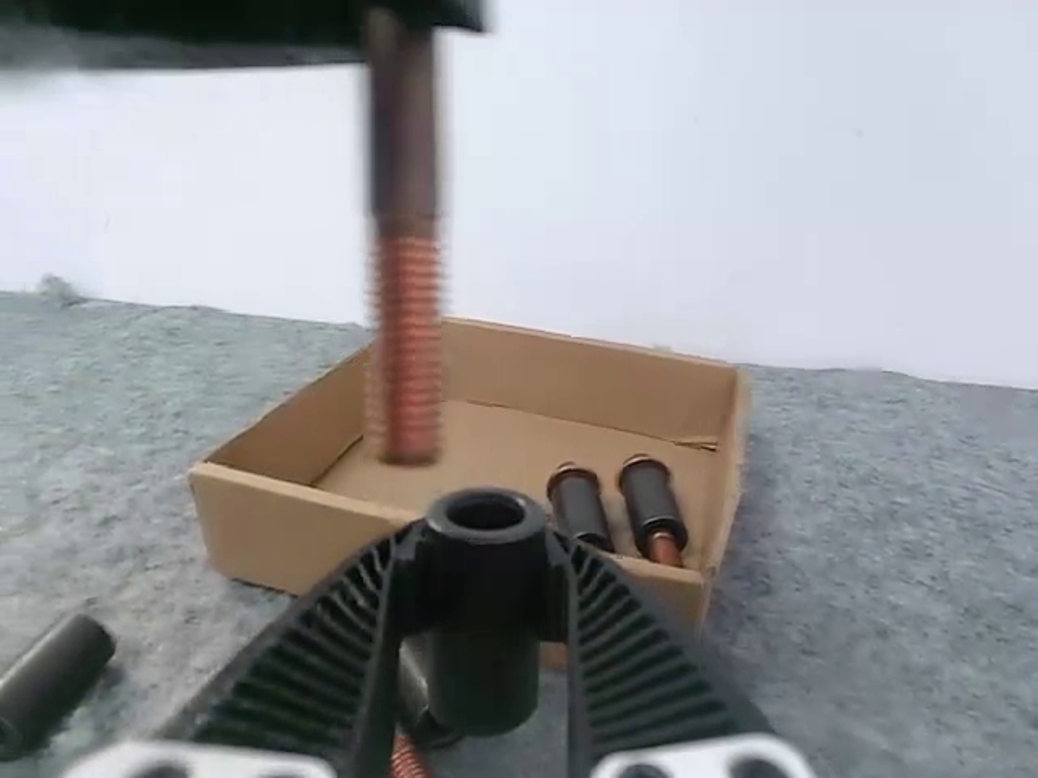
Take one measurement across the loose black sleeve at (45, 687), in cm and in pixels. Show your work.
Actual span ~ 2.0 cm
Edge pixels: (16, 661), (72, 711)
Span in pixels = sqrt((72 - 16)**2 + (711 - 661)**2) = 75 px
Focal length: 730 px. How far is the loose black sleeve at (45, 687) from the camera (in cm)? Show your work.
Depth = focal length * actual span / span in pixels = 730 * 2.0 / 75 = 19.5 cm
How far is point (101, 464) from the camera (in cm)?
30.1
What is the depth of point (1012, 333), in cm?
38.0
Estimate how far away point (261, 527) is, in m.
0.216
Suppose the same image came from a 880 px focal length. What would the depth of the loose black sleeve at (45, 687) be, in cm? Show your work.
Depth = focal length * actual span / span in pixels = 880 * 2.0 / 75 = 23.5 cm
